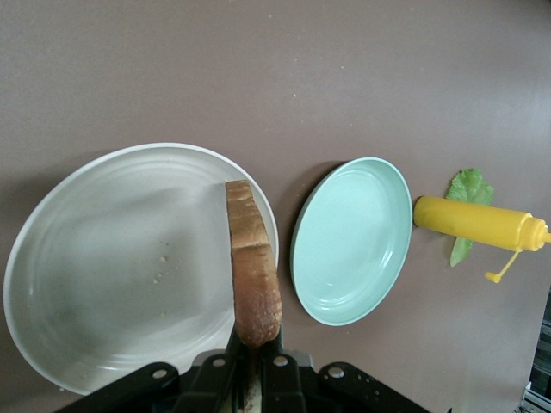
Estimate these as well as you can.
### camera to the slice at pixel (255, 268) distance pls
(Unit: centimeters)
13.3

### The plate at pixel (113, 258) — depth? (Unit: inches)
9.7

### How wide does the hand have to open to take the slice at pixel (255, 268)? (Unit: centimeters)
1.7

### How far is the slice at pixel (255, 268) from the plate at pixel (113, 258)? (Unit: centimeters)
16.1

